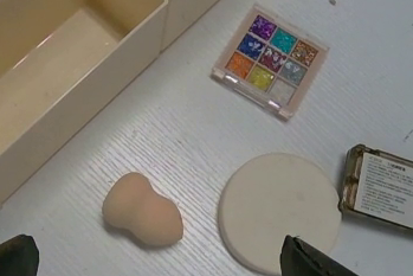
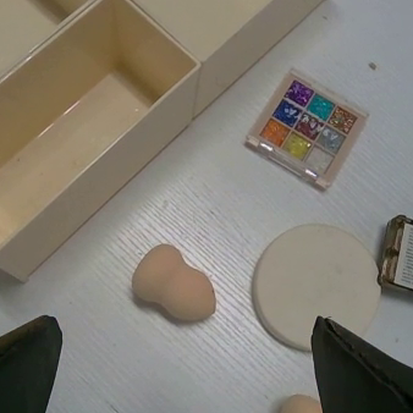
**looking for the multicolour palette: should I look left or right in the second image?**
right

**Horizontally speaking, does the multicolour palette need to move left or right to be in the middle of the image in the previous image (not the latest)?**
left

